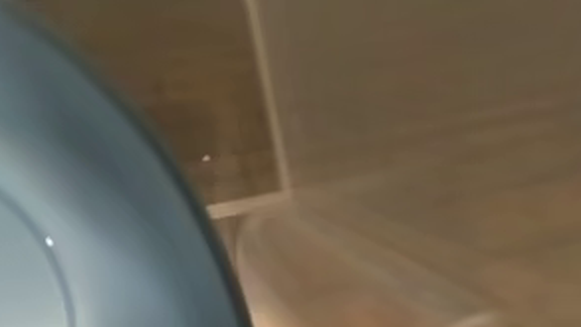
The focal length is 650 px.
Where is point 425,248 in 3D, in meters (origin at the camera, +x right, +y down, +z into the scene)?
(0.035, 0.023, 0.183)

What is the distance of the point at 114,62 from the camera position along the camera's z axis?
0.543 feet

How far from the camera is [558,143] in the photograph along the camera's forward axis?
18.9cm

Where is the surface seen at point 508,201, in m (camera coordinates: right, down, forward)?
(0.057, 0.010, 0.187)

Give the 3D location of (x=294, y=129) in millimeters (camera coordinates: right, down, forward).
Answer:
(0, -9, 176)

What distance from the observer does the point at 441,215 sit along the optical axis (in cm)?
18.3

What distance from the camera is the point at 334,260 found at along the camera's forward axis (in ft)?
0.584

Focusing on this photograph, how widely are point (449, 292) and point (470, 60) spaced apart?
0.063 m

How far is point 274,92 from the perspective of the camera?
0.573 ft

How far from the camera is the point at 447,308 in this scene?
184mm

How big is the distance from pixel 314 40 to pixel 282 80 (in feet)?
0.044

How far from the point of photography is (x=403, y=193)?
181mm

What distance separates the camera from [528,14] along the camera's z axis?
0.187 m

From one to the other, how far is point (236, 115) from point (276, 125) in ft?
0.036

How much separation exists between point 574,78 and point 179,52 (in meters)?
0.106

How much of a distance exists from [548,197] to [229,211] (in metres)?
0.086

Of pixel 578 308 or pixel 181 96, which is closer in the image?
pixel 181 96

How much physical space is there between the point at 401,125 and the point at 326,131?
20mm

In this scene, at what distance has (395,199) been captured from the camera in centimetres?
18.1

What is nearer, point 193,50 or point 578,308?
point 193,50
